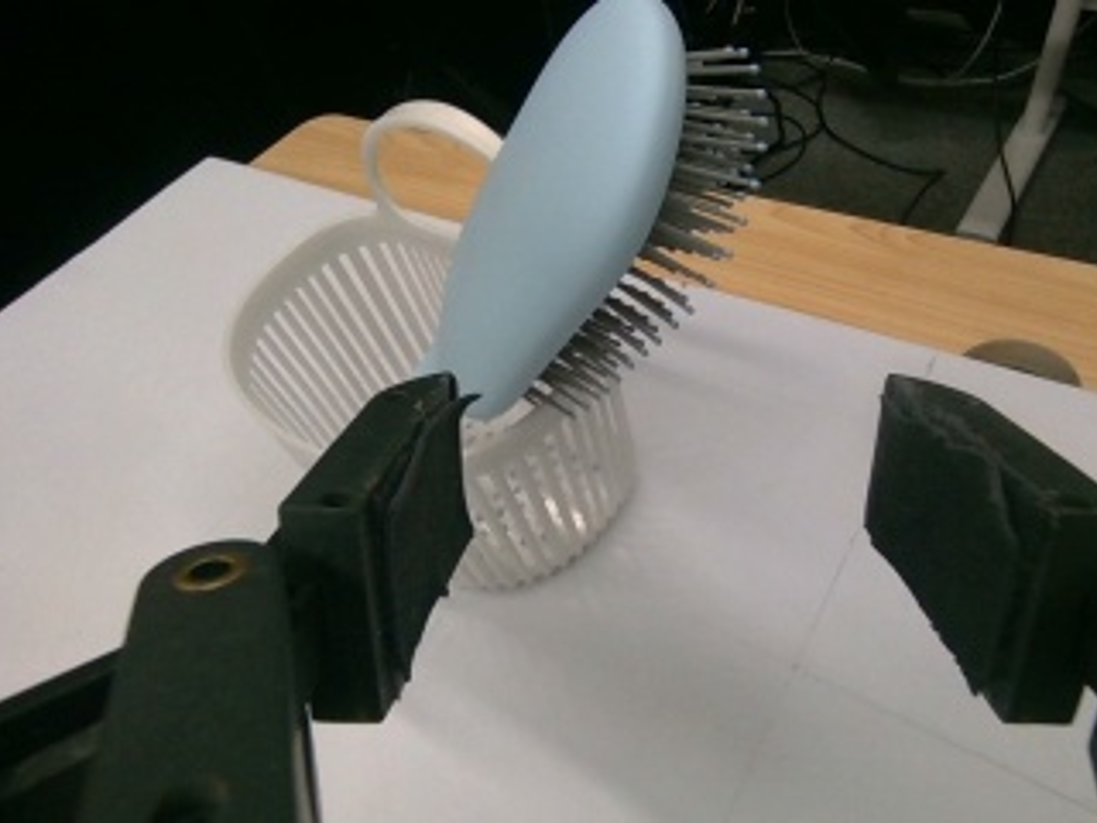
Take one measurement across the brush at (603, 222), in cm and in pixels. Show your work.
Physical size ≈ 9.0 cm
Opposite edges: (512, 406), (688, 53)
Apparent size = √((688 − 512)² + (406 − 53)²) = 394 px
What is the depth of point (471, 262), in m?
0.189
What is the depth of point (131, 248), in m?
0.479
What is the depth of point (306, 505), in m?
0.071
